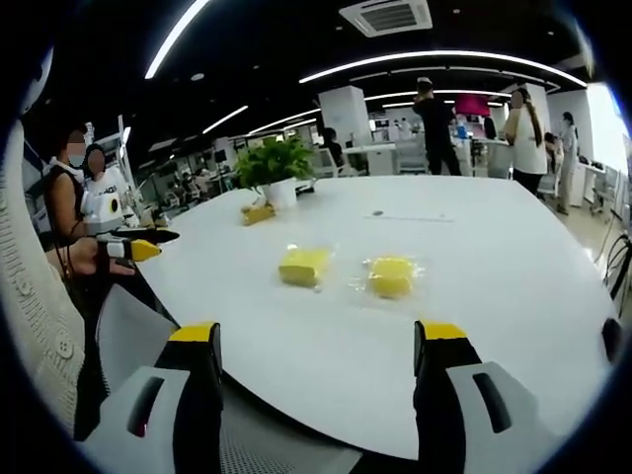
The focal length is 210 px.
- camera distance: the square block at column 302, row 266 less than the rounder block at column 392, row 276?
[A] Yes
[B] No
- [B] No
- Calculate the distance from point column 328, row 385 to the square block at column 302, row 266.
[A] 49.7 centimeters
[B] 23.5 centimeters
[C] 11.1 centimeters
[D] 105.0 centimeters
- [B] 23.5 centimeters
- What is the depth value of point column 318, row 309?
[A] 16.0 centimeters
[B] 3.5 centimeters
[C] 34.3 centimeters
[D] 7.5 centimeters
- [C] 34.3 centimeters
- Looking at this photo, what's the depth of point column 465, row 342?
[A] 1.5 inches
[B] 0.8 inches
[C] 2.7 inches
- [C] 2.7 inches
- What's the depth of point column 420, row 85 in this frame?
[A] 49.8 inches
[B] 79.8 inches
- [B] 79.8 inches
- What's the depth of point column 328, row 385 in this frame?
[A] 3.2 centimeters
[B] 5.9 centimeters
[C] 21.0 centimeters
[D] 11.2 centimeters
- [C] 21.0 centimeters
